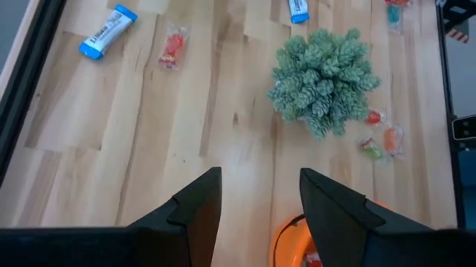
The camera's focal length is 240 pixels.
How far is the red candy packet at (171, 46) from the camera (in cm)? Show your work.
Physical span ≈ 2.9 cm
Edge pixels: (165, 45), (184, 50)
Span in pixels = √((184 - 165)² + (50 - 45)²) = 20 px
Distance = focal length · physical span / span in pixels = 240 · 2.9 / 20 = 34.8 cm
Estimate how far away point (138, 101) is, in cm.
34.9
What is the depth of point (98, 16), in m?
0.359
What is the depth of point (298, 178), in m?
0.387
